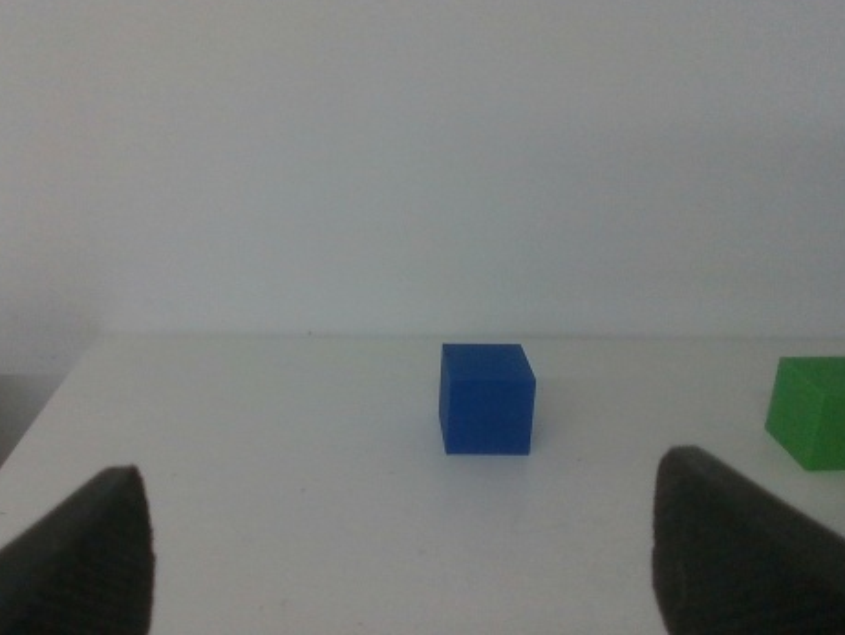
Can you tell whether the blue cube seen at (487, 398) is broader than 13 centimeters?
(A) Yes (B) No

B

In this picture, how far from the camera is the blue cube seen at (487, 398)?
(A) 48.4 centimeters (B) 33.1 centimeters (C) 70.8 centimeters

A

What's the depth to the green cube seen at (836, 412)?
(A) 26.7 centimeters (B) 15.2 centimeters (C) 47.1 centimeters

C

